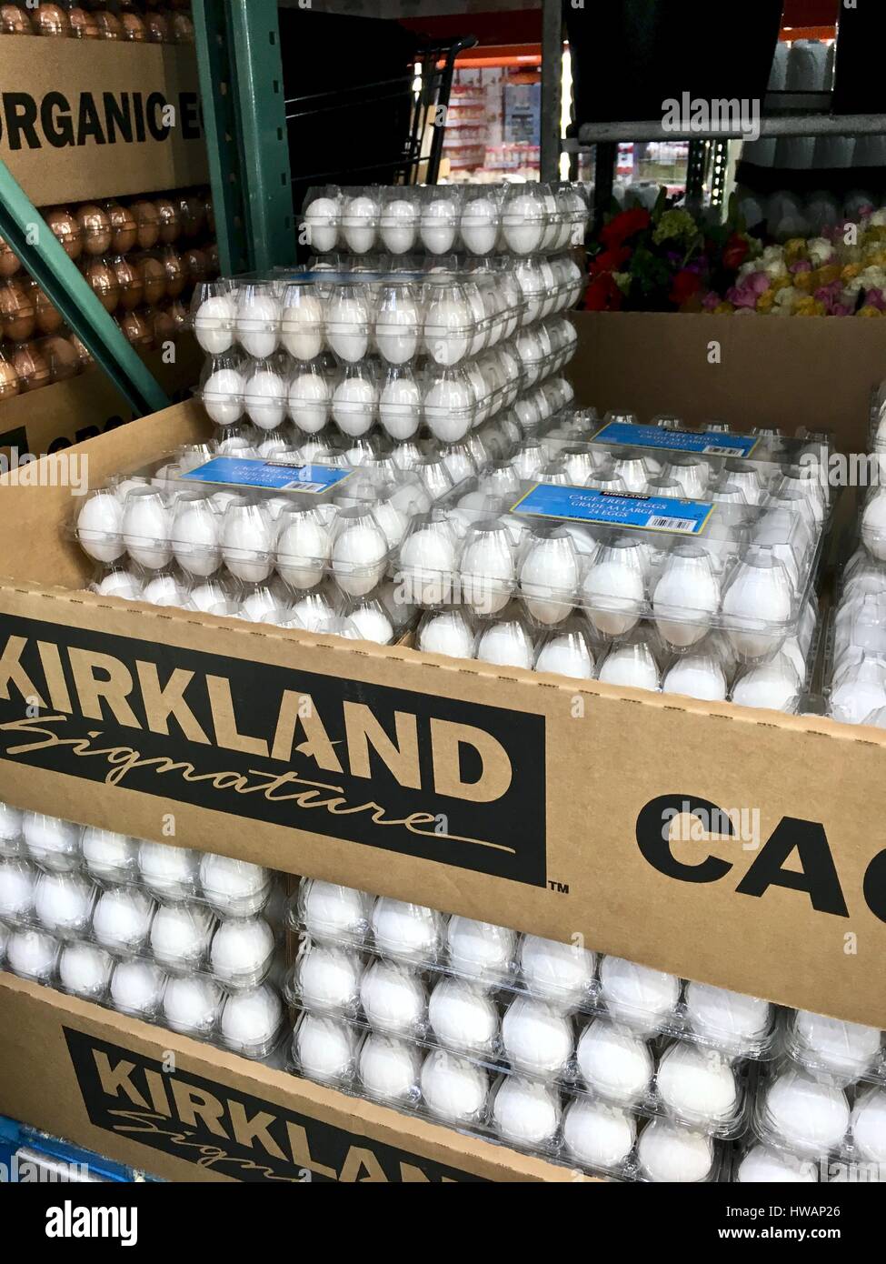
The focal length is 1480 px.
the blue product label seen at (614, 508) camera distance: 89.2 centimetres
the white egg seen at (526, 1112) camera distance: 85.6 centimetres
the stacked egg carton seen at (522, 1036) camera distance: 83.8 centimetres
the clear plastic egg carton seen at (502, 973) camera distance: 84.3 centimetres
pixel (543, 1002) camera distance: 84.6 centimetres
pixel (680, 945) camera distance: 75.9 centimetres
